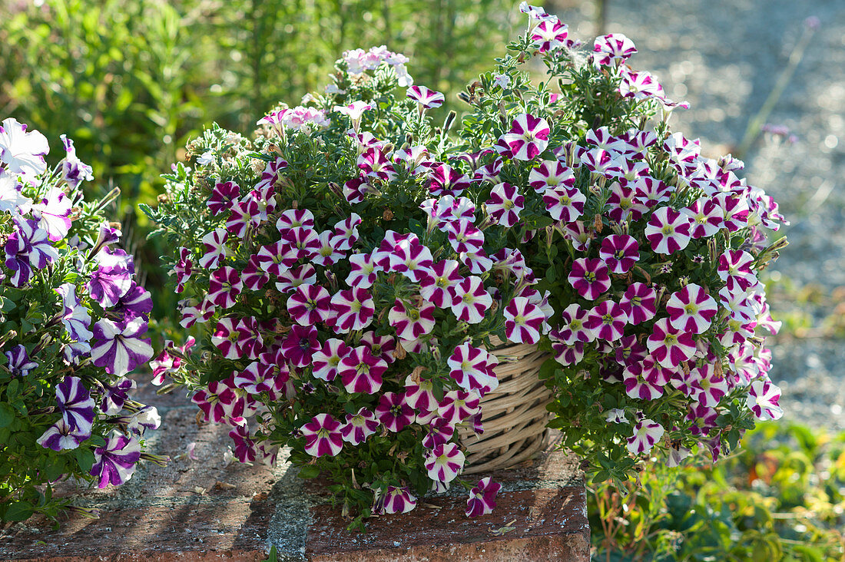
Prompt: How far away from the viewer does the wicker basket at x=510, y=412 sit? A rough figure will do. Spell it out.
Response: One hundred twenty-eight centimetres.

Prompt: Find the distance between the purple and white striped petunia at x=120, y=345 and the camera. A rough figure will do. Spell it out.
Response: One hundred eighteen centimetres.

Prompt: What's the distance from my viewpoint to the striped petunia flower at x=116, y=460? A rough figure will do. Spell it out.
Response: One hundred twenty-two centimetres.

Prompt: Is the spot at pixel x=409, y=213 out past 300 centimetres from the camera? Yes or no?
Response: No.

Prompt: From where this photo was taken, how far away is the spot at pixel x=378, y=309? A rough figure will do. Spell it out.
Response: One hundred sixteen centimetres.

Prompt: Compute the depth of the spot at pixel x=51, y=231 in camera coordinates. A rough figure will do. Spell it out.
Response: One hundred eighteen centimetres.

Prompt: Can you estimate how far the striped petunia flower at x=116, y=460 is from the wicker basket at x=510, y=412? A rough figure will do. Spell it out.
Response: Forty-one centimetres.

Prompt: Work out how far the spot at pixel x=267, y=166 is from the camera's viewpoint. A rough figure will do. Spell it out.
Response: One hundred twenty-one centimetres.

